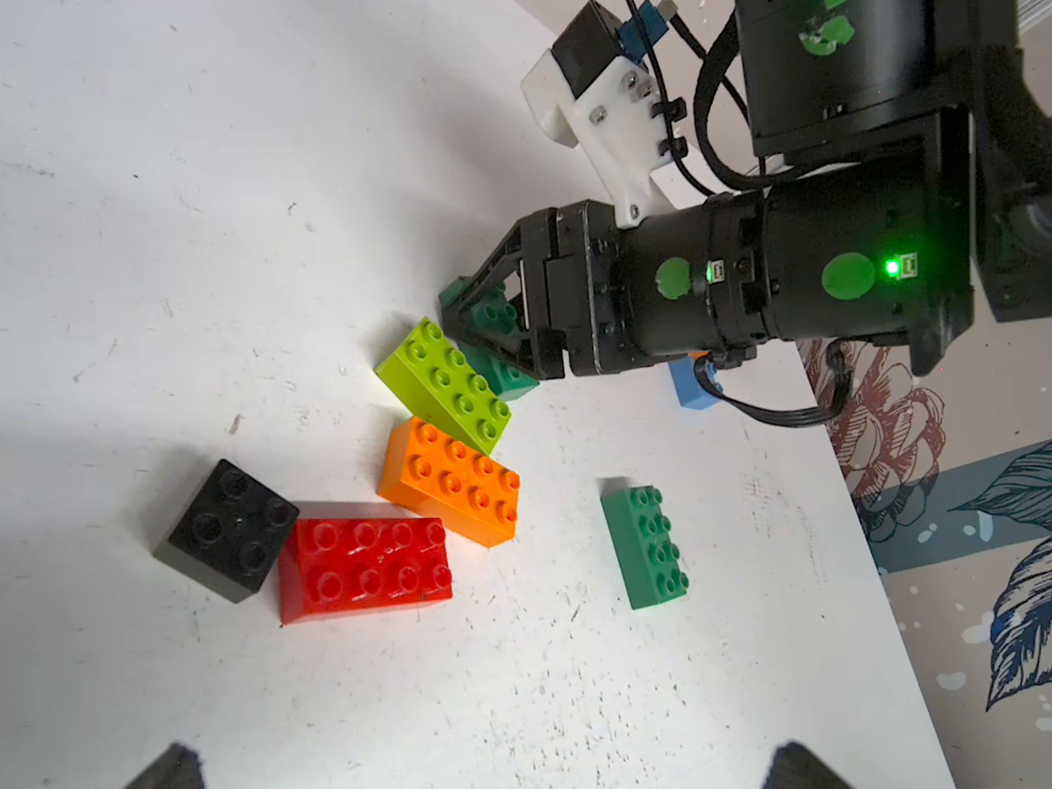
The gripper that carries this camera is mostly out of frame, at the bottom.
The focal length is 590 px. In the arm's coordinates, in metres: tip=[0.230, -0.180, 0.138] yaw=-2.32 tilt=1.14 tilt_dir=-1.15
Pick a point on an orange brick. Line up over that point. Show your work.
Orange brick: pixel (442, 478)
Going straight down, the gripper lands at: (213, 785)
Offset right in the picture ≈ 0.063 m
Offset up in the picture ≈ 0.108 m
Picture right, in the arm's axes = (cos(yaw), sin(yaw)) = (cos(-2.32), sin(-2.32)) = (-0.681, -0.732)
Picture up, in the arm's axes = (-sin(yaw), cos(yaw)) = (0.732, -0.681)
Move = offset right × picture right + offset up × picture up = 0.063 × (-0.681, -0.732) + 0.108 × (0.732, -0.681) = (0.036, -0.120) m
Goal = tip + move = (0.230, -0.180) + (0.036, -0.120) = (0.266, -0.300) m
Distance to move = √(0.036² + (-0.120)²) = 0.125 m
Lined up before moving (within 0.02 m)? 0.125 ≥ 0.02, so no
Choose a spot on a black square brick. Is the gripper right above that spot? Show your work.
Black square brick: pixel (221, 547)
Going straight down, the gripper lands at: (213, 785)
Offset right in the picture ≈ -0.018 m
Offset up in the picture ≈ 0.061 m
Picture right, in the arm's axes = (cos(yaw), sin(yaw)) = (cos(-2.32), sin(-2.32)) = (-0.681, -0.732)
Picture up, in the arm's axes = (-sin(yaw), cos(yaw)) = (0.732, -0.681)
Move = offset right × picture right + offset up × picture up = -0.018 × (-0.681, -0.732) + 0.061 × (0.732, -0.681) = (0.057, -0.028) m
Goal = tip + move = (0.230, -0.180) + (0.057, -0.028) = (0.287, -0.208) m
Distance to move = √(0.057² + (-0.028)²) = 0.064 m
Lined up (within 0.02 m)? 0.064 ≥ 0.02, so no
